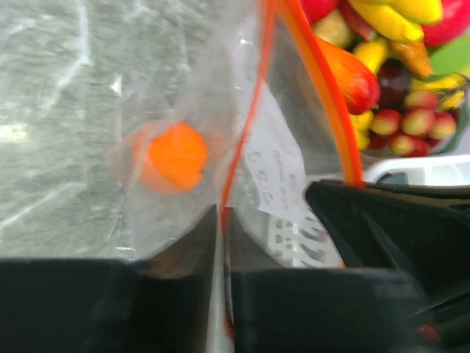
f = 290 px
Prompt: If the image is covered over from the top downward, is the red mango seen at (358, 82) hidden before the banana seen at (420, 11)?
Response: no

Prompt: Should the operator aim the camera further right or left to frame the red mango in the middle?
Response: right

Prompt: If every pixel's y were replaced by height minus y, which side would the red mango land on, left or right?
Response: right

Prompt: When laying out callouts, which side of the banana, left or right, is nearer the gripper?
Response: left

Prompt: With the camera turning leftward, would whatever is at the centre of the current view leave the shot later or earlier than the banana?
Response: later

